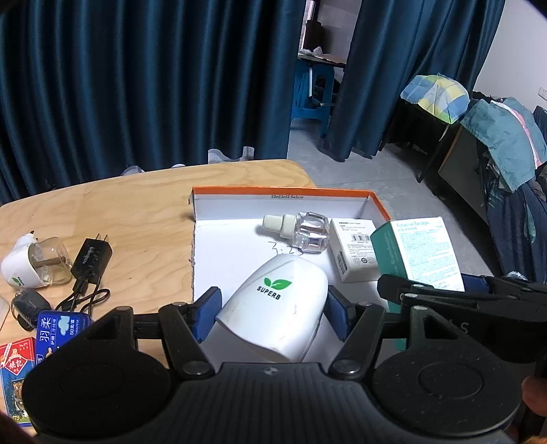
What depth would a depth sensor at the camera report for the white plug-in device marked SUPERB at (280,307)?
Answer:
approximately 4.7 inches
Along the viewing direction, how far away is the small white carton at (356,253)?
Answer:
approximately 10.7 inches
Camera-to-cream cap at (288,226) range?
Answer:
approximately 11.3 inches
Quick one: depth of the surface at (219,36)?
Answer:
approximately 27.7 inches
